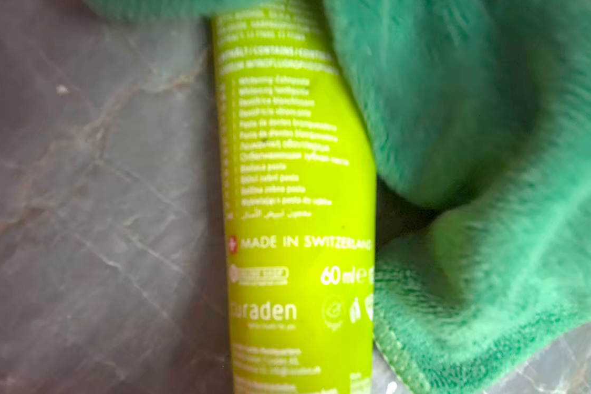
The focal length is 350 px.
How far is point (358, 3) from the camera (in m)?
0.074
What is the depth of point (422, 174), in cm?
8.4
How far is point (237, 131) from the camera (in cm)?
7.5
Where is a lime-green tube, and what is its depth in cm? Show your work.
Pixel: (295, 149)
Edges: (228, 280), (373, 272)
Apparent size = sqrt((373 - 228)^2 + (280 - 272)^2) = 145 px
Physical size: about 3.3 cm
Depth = focal length * physical size / apparent size = 350 * 3.3 / 145 = 8.0 cm
